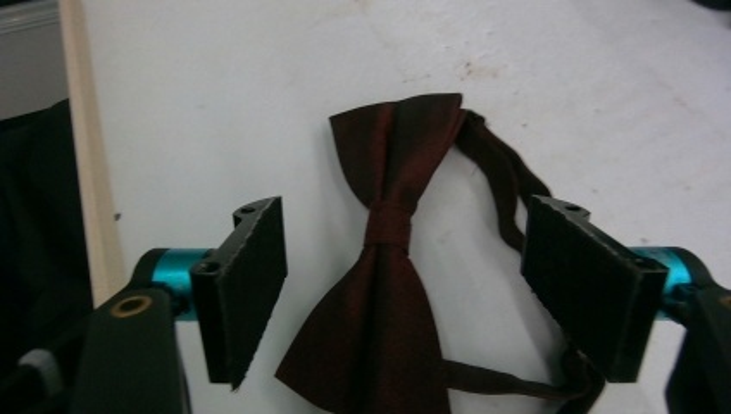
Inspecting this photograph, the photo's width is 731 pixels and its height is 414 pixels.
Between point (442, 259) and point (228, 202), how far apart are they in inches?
3.62

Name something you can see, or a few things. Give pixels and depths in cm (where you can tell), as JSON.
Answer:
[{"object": "strap", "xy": [509, 187], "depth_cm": 15.7}, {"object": "dark red bow tie", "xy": [388, 259]}]

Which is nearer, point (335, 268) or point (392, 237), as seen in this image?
point (392, 237)

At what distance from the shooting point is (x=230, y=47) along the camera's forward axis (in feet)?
0.626

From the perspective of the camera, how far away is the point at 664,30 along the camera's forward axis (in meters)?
0.199

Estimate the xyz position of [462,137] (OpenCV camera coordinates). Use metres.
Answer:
(0.043, -0.031, 0.166)

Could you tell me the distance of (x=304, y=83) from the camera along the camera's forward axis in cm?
18.3

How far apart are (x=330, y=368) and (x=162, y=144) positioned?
12.9cm

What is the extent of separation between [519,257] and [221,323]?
0.398ft

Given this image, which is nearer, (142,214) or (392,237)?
(392,237)

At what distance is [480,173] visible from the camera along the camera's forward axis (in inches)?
6.49

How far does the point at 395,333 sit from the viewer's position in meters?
0.100

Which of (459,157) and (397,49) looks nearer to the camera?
(459,157)

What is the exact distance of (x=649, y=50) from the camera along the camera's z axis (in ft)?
0.635

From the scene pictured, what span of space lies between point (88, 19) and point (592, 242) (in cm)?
25.2

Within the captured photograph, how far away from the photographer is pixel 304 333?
109 mm

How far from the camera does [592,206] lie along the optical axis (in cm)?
15.9

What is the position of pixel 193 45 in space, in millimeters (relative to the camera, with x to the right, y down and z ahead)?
(-88, -82, 191)
